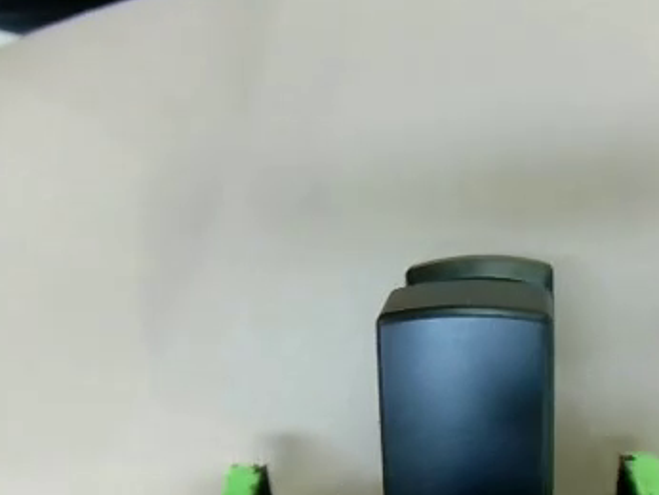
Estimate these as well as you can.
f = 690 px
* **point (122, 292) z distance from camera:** 7.0 inches.
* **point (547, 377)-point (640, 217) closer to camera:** Point (547, 377).
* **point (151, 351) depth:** 6.9 inches.
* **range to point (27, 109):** 7.5 inches.
